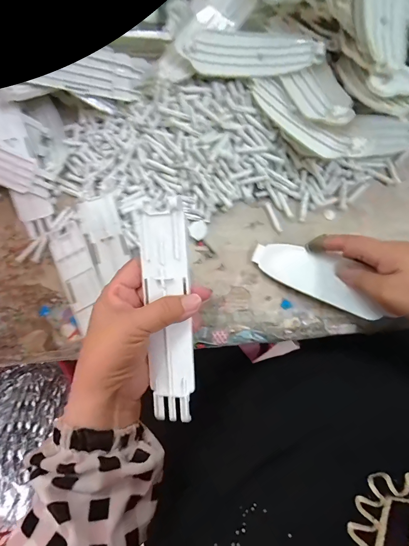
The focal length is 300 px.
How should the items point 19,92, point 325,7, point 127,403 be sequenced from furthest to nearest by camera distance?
point 19,92 > point 325,7 > point 127,403

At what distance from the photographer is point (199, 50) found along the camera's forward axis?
0.35 meters

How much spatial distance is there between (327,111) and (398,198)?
0.14 meters

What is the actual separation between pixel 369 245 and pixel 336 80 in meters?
0.21

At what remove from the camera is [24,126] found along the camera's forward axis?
0.37 meters

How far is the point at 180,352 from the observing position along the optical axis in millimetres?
248

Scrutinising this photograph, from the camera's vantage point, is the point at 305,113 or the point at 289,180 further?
the point at 289,180

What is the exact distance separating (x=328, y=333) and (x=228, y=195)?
19.5 cm

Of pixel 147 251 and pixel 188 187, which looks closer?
pixel 147 251

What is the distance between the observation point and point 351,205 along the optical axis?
36.3 cm

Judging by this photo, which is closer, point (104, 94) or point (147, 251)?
point (147, 251)

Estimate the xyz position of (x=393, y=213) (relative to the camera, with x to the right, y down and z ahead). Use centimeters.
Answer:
(22.9, -7.2, 36.5)

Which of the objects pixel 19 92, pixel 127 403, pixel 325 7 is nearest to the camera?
pixel 127 403

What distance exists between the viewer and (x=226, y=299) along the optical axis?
0.34 metres

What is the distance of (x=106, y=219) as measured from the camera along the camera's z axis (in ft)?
1.17

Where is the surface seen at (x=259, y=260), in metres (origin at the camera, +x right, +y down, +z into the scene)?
(0.062, -0.015, 0.342)

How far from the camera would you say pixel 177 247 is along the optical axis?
0.785 feet

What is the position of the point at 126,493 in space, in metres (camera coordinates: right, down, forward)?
(-0.057, 0.162, 0.222)

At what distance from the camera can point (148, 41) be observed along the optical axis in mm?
441

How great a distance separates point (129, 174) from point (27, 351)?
23.6 cm

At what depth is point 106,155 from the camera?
37.8 cm

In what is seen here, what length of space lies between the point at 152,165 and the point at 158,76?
103 mm

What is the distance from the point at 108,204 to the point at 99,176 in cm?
4.6
